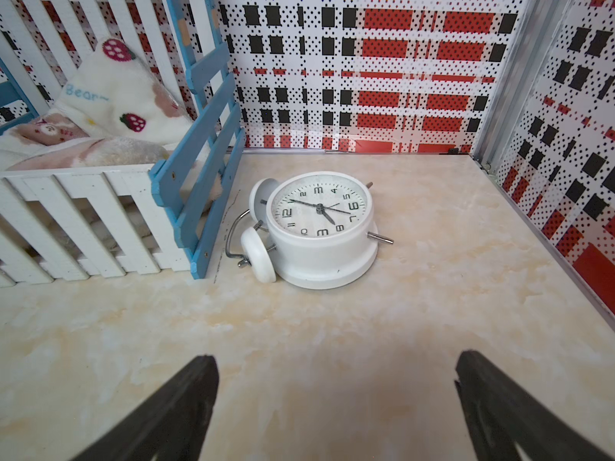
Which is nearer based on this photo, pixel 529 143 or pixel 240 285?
pixel 240 285

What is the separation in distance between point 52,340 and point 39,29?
1.217 feet

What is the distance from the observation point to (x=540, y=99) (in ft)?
1.114

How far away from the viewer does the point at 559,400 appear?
0.160 meters

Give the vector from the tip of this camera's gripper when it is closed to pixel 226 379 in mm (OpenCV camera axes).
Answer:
(-66, 49, 95)

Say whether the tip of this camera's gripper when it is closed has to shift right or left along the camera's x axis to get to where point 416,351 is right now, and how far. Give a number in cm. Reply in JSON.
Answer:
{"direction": "right", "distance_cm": 7.4}

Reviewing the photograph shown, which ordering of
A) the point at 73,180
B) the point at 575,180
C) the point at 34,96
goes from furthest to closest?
the point at 34,96
the point at 575,180
the point at 73,180

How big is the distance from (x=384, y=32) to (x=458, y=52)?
117 millimetres

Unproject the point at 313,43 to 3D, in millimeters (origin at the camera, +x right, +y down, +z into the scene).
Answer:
(10, -253, 373)

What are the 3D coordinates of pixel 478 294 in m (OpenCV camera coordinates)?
(0.158, 0.054, 0.223)

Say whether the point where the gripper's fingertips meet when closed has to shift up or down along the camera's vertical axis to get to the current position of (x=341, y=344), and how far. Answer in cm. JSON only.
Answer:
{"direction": "down", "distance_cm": 3.3}

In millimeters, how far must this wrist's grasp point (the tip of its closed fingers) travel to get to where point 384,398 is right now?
105

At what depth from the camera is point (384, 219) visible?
0.303m

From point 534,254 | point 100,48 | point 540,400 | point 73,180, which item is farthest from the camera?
point 100,48

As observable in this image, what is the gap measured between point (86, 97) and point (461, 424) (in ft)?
1.718

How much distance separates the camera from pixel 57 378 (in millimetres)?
202

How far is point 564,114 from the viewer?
11.93 inches

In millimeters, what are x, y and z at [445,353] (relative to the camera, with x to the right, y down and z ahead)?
(107, 88, 190)

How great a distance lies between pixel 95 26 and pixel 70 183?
0.277m

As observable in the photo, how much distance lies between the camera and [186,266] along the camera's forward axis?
0.851 ft

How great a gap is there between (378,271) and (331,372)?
0.100 metres

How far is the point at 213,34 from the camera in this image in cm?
35.6

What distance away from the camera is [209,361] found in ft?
0.541

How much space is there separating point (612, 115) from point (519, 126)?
139mm

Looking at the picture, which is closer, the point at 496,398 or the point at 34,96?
the point at 496,398

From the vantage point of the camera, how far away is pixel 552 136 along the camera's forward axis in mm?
321

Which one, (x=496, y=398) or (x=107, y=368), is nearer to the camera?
(x=496, y=398)
